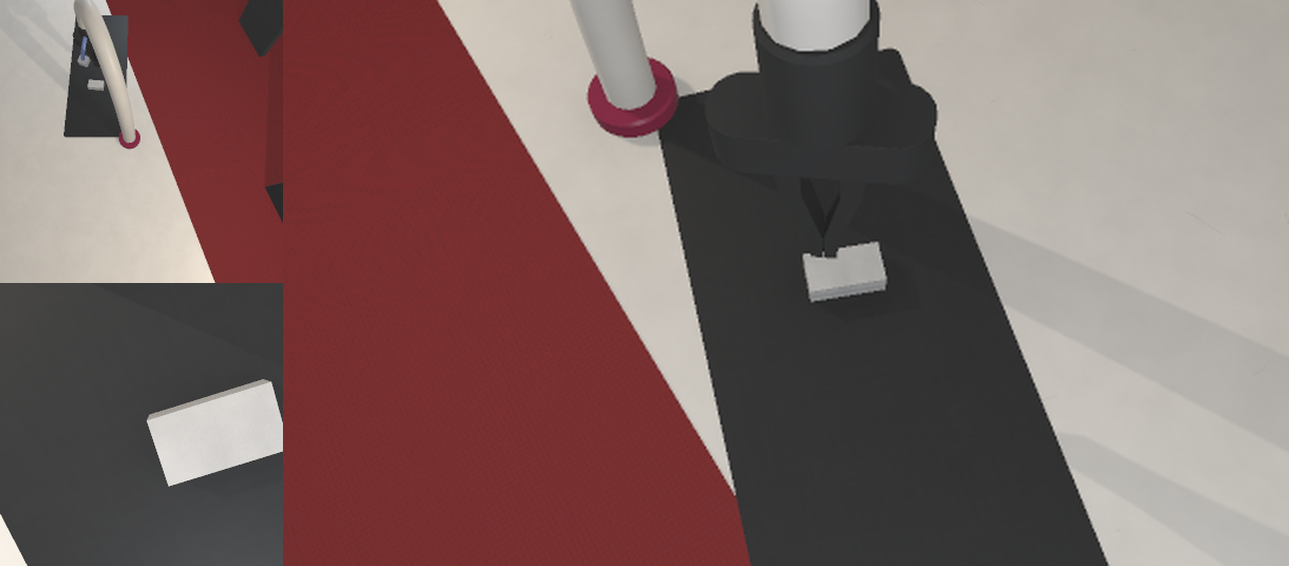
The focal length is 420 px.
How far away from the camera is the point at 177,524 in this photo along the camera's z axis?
0.252m

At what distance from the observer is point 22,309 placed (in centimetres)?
23.9

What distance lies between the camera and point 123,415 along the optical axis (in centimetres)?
24.4

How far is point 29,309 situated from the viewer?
238 millimetres

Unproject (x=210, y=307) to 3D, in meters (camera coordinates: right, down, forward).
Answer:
(0.038, -0.064, 0.229)

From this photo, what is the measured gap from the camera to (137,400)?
0.792 feet

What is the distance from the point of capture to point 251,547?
25.0 cm

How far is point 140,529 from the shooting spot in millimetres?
254

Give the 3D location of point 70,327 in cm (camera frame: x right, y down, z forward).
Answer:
(-3.8, -5.3, 23.8)

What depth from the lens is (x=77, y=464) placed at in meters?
0.251

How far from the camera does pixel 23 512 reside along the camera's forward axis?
0.259 m
